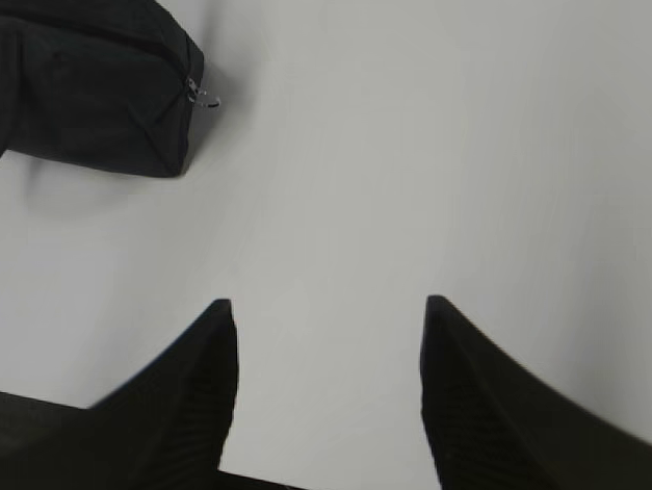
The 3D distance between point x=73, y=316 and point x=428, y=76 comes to 394 mm.
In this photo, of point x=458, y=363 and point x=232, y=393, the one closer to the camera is point x=458, y=363.
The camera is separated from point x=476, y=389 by 82 mm.
